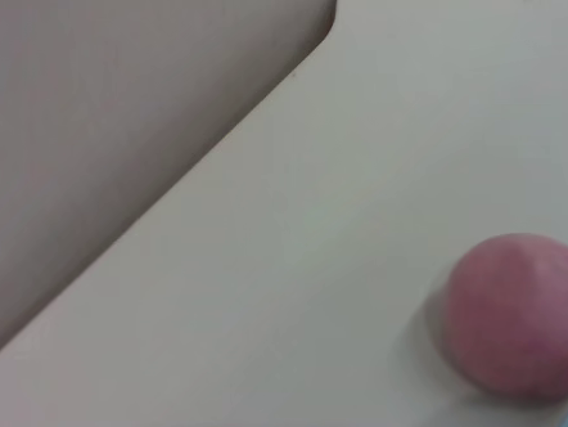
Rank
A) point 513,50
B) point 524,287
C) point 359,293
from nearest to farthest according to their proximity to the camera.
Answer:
point 524,287
point 359,293
point 513,50

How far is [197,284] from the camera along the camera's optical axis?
34.8 cm

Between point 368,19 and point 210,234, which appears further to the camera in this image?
point 368,19

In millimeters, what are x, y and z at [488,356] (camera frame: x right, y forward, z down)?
(74, 282, 52)

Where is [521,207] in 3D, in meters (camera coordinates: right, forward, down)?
(0.106, 0.351, -0.003)

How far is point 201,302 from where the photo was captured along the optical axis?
1.124 feet

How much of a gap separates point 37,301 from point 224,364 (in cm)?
11.4

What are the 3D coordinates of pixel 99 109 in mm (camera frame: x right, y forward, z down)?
(-83, 359, -47)

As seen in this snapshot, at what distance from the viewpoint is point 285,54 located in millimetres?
455

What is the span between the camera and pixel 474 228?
34.8 cm

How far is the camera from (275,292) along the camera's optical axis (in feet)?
1.12

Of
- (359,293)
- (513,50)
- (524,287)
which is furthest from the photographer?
(513,50)

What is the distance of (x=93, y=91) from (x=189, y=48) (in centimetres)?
6.0

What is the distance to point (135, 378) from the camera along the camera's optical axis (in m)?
0.32

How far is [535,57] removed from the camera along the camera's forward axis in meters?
0.41

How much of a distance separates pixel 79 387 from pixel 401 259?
0.15 metres

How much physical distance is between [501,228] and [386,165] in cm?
6.3

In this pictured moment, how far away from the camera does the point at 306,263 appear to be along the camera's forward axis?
0.35 meters

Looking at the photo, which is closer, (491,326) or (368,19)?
(491,326)

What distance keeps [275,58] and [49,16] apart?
16.2 cm

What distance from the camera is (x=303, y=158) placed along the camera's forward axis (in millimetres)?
385

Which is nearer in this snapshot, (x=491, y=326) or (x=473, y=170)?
(x=491, y=326)
